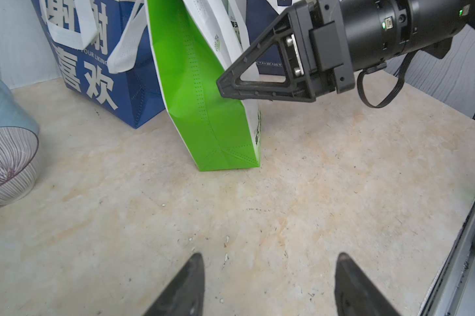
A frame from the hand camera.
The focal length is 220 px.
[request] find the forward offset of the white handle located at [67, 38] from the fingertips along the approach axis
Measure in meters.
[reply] 0.29 m from the fingertips.
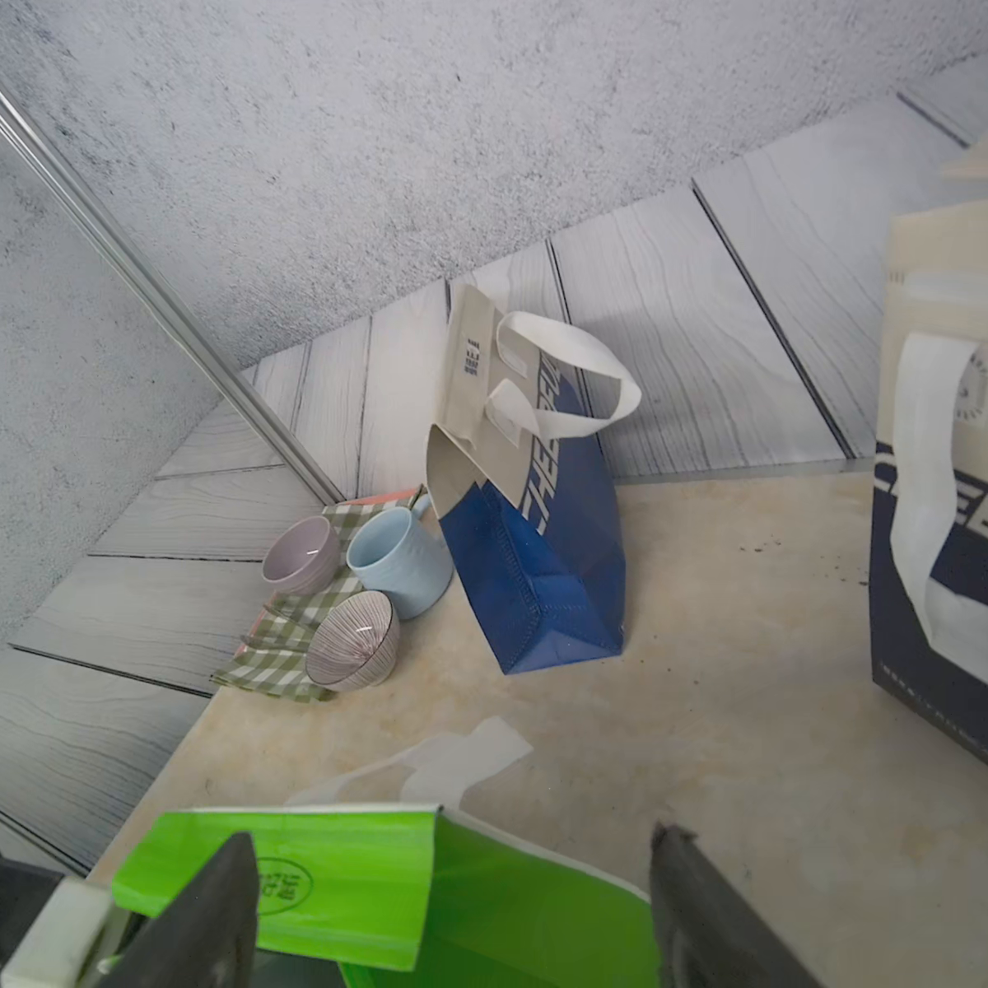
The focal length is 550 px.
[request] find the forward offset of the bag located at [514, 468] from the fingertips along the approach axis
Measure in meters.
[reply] 0.29 m from the fingertips.
